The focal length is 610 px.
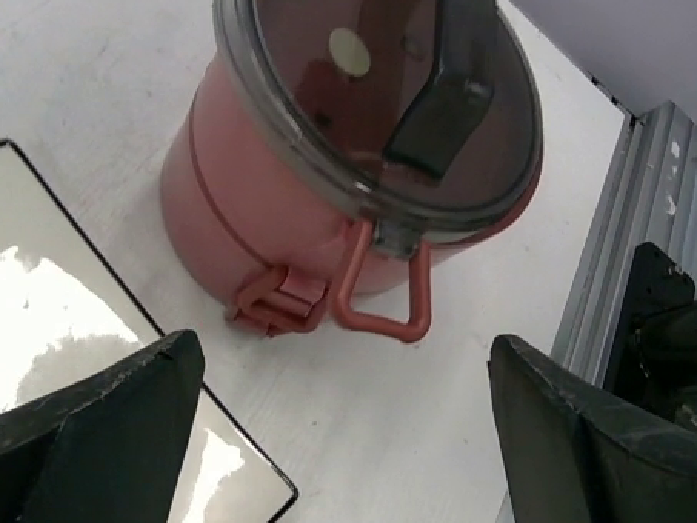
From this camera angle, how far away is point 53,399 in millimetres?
101

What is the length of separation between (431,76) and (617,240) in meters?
0.39

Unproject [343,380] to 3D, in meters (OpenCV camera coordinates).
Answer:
(-0.002, 0.068, 0.345)

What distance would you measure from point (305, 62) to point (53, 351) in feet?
0.55

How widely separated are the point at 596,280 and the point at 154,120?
1.154ft

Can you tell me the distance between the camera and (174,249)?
32.3cm

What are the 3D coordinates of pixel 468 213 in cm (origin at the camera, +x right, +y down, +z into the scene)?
(4.4, -1.8, 22.0)

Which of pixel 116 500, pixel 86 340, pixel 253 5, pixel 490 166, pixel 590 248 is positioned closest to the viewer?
pixel 116 500

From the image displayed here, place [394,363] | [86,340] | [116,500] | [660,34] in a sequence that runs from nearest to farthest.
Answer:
[116,500], [86,340], [394,363], [660,34]

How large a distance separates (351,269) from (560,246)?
0.33m

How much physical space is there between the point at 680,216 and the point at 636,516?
1.904 ft

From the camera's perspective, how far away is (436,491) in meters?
0.35

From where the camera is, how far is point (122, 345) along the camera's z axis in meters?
0.28

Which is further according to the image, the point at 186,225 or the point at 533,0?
the point at 533,0

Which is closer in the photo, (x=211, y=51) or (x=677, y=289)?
(x=211, y=51)

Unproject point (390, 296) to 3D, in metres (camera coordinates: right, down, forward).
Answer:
(0.026, 0.022, 0.379)

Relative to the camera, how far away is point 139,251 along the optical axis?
12.35 inches

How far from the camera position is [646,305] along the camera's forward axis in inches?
19.28

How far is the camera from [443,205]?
0.703 ft

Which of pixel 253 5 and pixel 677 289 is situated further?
pixel 677 289

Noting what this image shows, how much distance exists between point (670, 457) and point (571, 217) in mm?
447

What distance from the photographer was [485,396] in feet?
1.28

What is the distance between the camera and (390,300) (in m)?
0.38
